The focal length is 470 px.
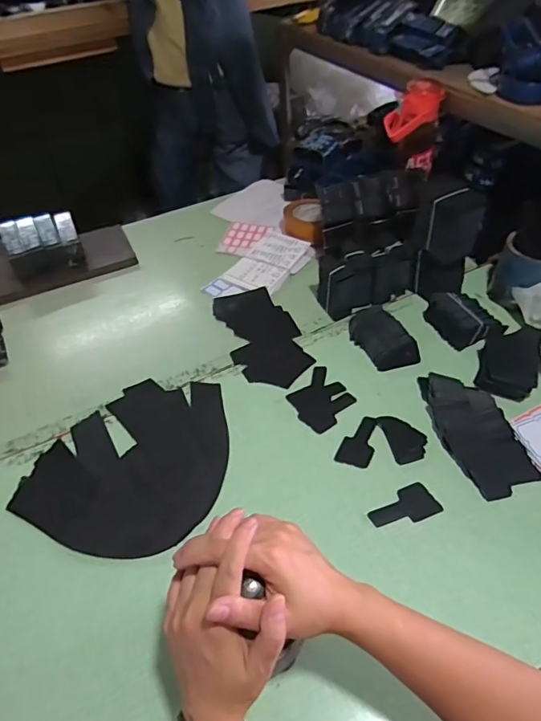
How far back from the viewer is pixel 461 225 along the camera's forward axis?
0.743m

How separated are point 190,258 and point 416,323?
0.468 m

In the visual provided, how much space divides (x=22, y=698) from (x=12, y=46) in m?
1.380

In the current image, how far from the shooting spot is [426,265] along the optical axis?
824mm

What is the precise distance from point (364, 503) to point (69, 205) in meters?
1.713

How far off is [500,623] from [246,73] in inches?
52.00

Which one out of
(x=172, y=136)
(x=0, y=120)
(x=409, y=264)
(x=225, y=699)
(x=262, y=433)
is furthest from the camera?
(x=0, y=120)

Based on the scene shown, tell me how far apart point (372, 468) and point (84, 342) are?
529 mm

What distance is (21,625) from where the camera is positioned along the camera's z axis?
0.518 m

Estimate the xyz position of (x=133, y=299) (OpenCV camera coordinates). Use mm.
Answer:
(-260, -115, 898)

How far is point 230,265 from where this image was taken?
3.122 feet

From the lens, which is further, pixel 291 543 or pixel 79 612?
pixel 79 612

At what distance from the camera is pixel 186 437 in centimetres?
68.2

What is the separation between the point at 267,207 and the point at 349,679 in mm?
933

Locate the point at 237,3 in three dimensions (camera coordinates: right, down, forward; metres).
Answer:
(-0.079, -0.870, 1.154)

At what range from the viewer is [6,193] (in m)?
1.696

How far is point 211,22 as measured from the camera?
1.148 metres

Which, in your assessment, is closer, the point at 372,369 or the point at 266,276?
the point at 372,369

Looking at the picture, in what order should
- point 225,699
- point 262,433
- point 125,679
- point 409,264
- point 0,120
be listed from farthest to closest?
point 0,120 > point 409,264 > point 262,433 > point 125,679 > point 225,699

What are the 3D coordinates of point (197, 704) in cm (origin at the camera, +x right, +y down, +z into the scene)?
(-5.5, 25.7, 35.4)

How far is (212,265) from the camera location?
0.956m

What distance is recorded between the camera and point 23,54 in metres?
1.202
